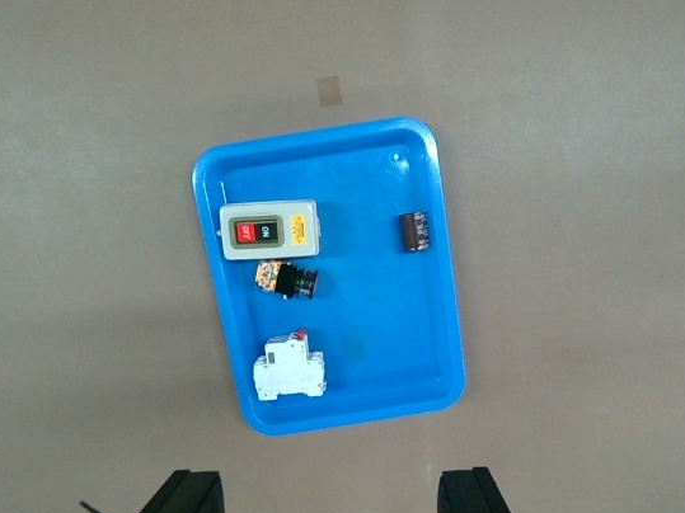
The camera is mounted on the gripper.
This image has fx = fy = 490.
Q1. Compared to 20 cm, is the blue tray wider? Answer yes or no.
A1. Yes

